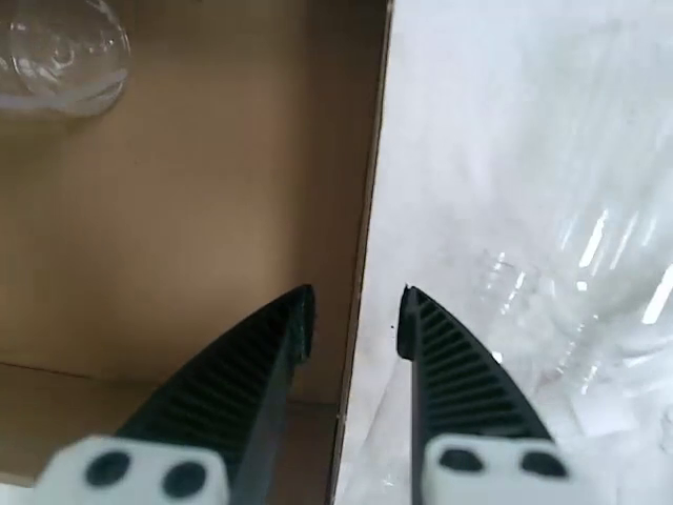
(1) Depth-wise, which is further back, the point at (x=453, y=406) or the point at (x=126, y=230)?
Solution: the point at (x=126, y=230)
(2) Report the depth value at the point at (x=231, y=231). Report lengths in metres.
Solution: 0.192 meters
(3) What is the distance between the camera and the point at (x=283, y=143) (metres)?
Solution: 0.182 meters
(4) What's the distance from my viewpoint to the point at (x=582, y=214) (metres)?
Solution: 0.177 meters
